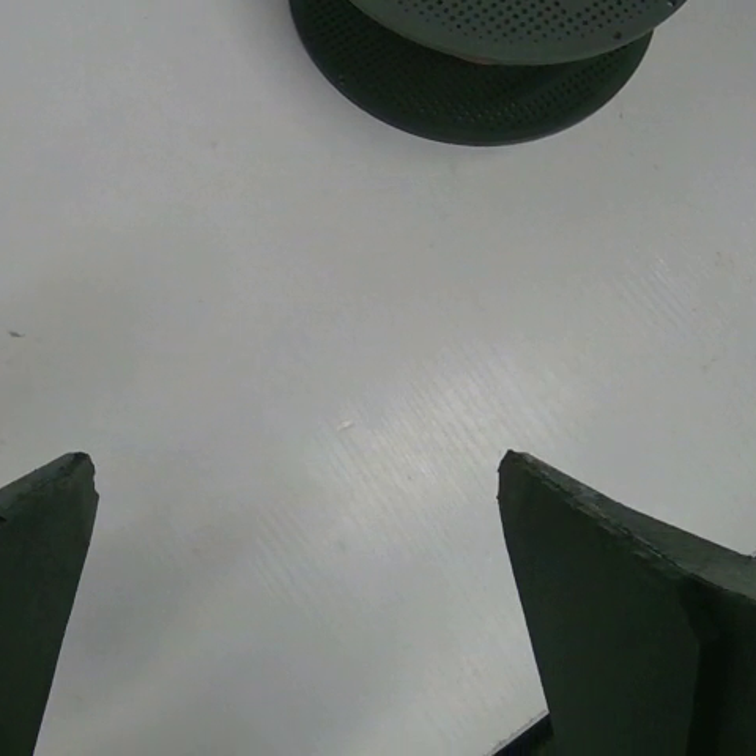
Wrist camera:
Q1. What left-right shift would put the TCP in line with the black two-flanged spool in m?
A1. right 0.104

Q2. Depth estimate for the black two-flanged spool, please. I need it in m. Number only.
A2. 0.278

